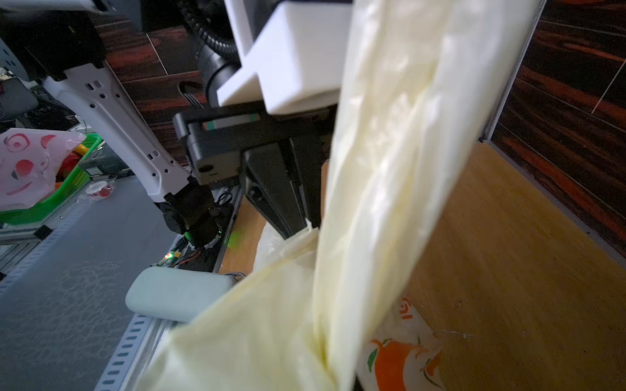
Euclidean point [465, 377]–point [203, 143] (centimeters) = 39.1
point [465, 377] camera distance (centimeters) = 28.4
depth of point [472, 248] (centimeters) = 41.0
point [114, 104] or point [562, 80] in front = point [114, 104]
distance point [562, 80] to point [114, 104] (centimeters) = 80.9
